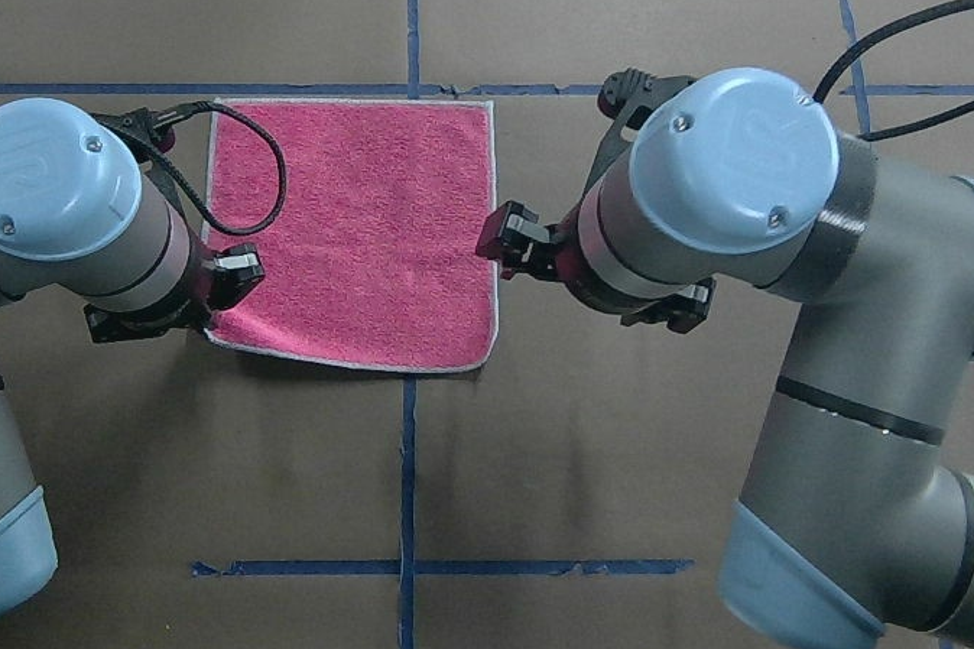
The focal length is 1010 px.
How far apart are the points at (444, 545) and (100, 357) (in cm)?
31.1
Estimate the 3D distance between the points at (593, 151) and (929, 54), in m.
0.326
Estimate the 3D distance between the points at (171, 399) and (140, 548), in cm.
11.2
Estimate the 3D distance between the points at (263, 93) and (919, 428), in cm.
61.6
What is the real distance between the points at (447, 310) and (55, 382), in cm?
31.6
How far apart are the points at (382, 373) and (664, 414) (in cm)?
22.5
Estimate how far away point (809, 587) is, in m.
0.433
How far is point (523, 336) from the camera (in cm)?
82.0
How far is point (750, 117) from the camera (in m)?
0.416
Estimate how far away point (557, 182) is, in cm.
86.4
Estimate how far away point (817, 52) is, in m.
0.911
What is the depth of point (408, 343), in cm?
81.4
